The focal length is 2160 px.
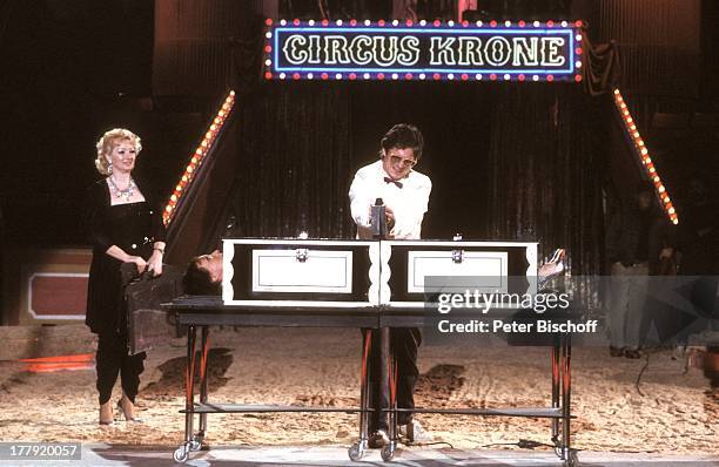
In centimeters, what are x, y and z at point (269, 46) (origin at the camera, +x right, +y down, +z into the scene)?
(-119, -249, 2869)

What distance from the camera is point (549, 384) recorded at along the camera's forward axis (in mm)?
19531

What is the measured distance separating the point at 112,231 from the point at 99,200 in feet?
0.81

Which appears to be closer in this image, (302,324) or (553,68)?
(302,324)

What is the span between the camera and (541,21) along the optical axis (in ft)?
98.2

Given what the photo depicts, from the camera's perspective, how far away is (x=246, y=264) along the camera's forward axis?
482 inches

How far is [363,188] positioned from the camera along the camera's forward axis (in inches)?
546

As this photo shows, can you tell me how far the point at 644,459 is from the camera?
1259cm

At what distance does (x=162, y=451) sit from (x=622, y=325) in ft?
36.5

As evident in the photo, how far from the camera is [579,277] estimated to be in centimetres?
2978

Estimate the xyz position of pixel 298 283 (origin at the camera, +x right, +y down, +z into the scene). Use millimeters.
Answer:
(-342, 283, 12242)

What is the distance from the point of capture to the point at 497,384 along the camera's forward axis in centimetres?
1959

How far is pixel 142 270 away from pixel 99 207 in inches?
27.8

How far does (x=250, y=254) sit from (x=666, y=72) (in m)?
20.2

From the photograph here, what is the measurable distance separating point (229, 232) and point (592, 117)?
18109 millimetres

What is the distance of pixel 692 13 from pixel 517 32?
4.91 m

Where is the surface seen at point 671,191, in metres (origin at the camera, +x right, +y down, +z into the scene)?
(4.62, -0.62, 32.06)

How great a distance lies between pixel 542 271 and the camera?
41.0ft

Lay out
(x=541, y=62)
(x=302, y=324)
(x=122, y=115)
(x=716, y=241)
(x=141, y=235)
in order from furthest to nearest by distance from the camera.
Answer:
(x=122, y=115) > (x=541, y=62) > (x=716, y=241) > (x=141, y=235) > (x=302, y=324)

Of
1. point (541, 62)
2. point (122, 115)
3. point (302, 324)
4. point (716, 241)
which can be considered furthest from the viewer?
point (122, 115)

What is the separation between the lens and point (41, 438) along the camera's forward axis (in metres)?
14.1

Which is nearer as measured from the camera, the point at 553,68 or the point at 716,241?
the point at 716,241

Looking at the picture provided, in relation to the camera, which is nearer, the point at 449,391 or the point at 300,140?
the point at 449,391
